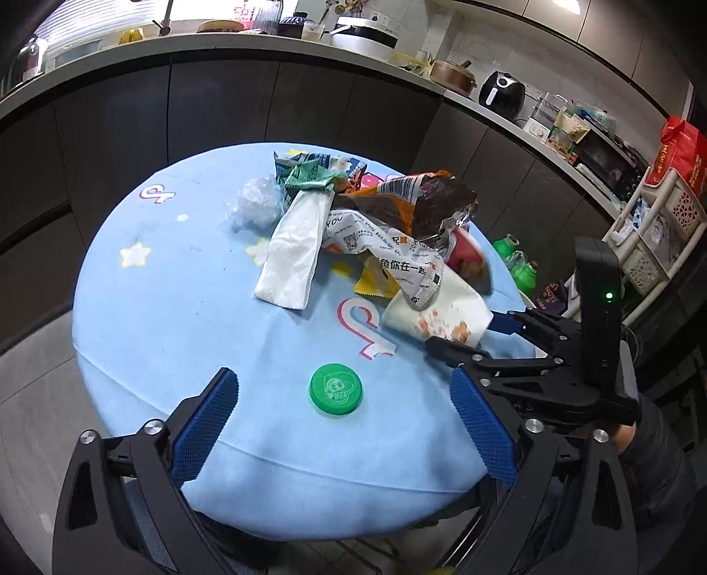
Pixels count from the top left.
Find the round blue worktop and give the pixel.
<177, 318>
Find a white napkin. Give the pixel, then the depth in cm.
<294, 247>, 22 cm
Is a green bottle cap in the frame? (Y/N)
Y.
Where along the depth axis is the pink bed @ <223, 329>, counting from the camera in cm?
Not in frame.
